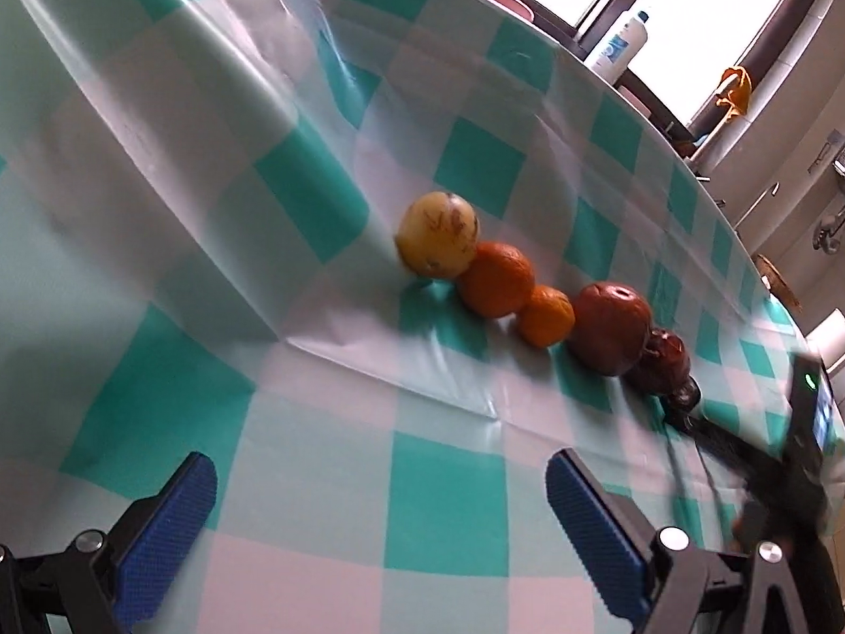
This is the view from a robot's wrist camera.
With +z pointing forward from the camera, does the yellow fruit at pixel (436, 238) have the greater z coordinate compared with the white bottle at pixel (611, 55)?

no

For the white bottle at pixel (611, 55) to come late in a sideways sweep across the picture, which side should the sweep start on, right or left?

left

To approach the white bottle at pixel (611, 55) from the side away from the yellow fruit at pixel (436, 238), do I come in from the right or left, in the camera view?

right

